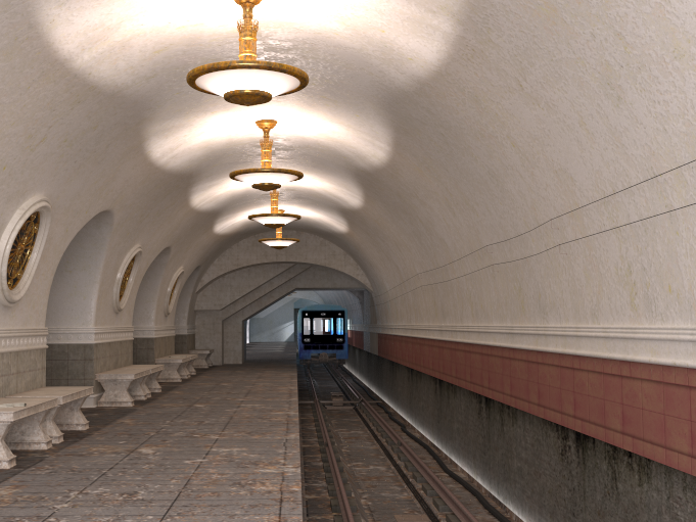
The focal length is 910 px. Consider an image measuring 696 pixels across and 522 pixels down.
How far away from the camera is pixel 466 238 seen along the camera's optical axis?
39.0ft

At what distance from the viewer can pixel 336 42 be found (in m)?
8.58

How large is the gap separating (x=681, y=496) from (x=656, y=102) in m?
2.68

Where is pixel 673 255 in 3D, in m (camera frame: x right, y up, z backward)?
(2.09, 0.03, -5.95)

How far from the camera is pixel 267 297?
2891 centimetres

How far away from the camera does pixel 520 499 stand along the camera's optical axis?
10.6 m

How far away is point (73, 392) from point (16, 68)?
423cm

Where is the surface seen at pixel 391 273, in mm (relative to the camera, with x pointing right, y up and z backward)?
(996, -279, -20786)

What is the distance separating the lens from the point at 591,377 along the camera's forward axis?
7.76m

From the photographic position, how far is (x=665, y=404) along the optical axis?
6.23m

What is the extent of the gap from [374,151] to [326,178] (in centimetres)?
382

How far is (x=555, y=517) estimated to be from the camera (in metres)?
9.20

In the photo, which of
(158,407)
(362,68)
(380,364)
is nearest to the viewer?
(362,68)

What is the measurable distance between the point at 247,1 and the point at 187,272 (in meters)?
16.0

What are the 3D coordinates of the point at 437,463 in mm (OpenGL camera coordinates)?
(1447, -3271, -14768)

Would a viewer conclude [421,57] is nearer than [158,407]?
Yes

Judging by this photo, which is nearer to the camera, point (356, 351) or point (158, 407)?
point (158, 407)

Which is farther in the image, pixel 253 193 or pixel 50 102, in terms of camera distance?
pixel 253 193

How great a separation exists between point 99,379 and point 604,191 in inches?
367

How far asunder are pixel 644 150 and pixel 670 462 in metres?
2.08

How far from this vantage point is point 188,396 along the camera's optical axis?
51.4 feet

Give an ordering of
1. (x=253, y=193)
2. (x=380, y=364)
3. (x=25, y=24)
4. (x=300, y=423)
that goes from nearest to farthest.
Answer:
(x=25, y=24)
(x=253, y=193)
(x=300, y=423)
(x=380, y=364)

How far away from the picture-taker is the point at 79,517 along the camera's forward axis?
19.2 ft
